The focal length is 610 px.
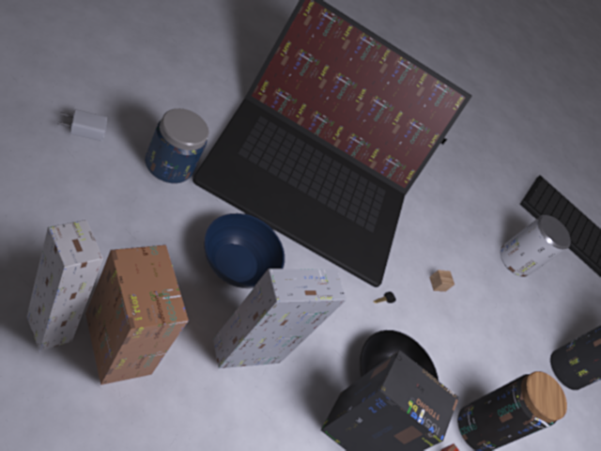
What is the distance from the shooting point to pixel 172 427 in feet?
2.393

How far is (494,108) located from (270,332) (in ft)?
3.271

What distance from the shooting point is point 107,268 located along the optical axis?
66.2 centimetres

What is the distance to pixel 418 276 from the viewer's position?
1051mm

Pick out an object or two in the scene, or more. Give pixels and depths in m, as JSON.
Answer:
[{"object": "jar", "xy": [512, 412], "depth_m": 0.818}, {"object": "block", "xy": [441, 280], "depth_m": 1.032}, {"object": "box", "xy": [392, 410], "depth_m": 0.712}, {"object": "laptop", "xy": [332, 138], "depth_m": 1.111}]

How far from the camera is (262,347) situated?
2.518 ft

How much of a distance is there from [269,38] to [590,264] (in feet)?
2.668

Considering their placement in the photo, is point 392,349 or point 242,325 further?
point 392,349

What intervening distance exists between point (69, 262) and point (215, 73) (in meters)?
0.627

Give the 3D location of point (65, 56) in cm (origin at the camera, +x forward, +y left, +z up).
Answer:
(98.0, 37.5, 26.9)

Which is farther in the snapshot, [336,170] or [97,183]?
[336,170]

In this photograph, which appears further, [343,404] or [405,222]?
[405,222]

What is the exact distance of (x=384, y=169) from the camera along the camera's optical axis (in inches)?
44.32

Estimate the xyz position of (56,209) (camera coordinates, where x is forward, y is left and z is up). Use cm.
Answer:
(82.3, 32.7, 2.1)

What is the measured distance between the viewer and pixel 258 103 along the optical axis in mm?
1096

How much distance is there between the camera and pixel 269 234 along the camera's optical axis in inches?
35.91

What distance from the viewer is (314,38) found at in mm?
1061

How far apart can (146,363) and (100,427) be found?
3.39 inches
